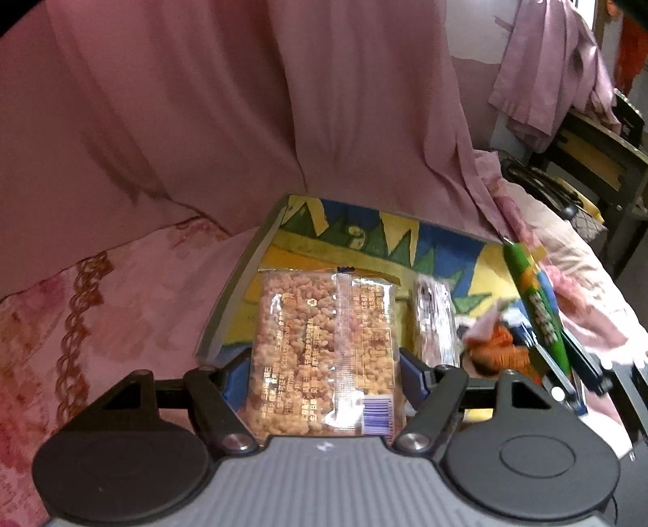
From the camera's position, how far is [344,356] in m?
0.13

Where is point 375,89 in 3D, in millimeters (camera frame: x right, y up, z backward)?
(80, 312, -412)

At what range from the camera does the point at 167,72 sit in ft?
0.88

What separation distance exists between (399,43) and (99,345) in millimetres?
552

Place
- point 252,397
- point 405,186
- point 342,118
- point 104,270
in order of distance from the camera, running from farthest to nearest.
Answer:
point 405,186, point 342,118, point 104,270, point 252,397

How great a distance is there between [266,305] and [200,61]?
0.36m

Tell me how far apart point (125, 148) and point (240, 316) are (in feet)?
0.95

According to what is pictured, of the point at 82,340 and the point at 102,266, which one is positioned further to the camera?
the point at 102,266

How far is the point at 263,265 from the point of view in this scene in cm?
32.4

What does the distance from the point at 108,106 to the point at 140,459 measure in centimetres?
40.7

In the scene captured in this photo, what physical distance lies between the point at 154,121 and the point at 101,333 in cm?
26.1

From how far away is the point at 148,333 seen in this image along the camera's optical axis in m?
0.24

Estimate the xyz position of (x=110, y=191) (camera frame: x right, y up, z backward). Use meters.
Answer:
(-0.311, 0.130, -0.339)

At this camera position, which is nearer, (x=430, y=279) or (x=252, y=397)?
(x=252, y=397)

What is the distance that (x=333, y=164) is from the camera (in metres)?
0.48

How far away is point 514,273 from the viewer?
0.19 meters

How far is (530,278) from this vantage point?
0.18 meters

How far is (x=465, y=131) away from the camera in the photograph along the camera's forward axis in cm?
43.3

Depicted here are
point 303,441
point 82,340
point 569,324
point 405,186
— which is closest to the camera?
point 303,441

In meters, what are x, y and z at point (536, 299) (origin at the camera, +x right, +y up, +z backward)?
(0.147, -0.012, -0.173)

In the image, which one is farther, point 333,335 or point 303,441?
point 333,335

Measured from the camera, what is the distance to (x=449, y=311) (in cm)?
26.9

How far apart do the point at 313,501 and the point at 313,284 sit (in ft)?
0.37
